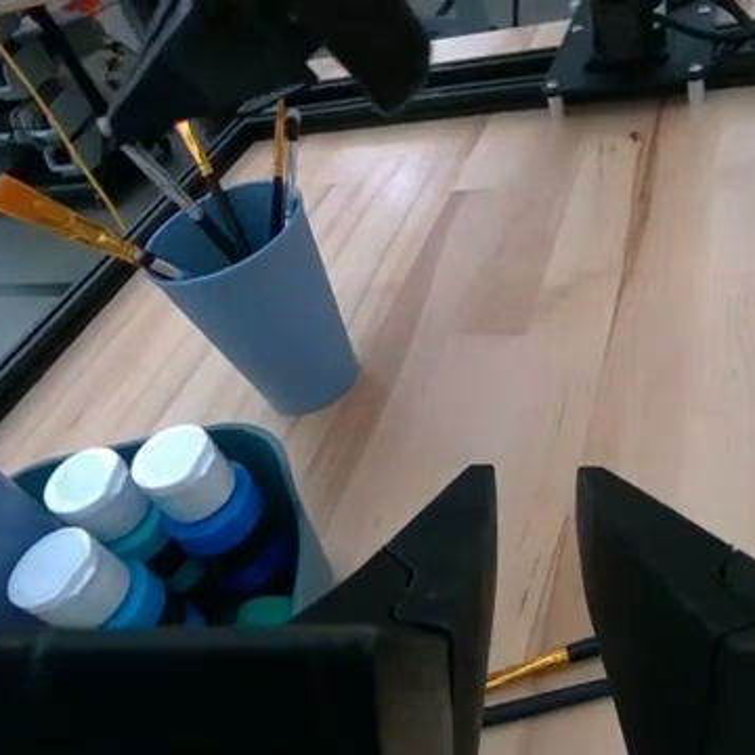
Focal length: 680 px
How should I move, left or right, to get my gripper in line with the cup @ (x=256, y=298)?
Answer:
Left.
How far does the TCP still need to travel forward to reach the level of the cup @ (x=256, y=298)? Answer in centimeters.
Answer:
Approximately 21.1 centimeters.
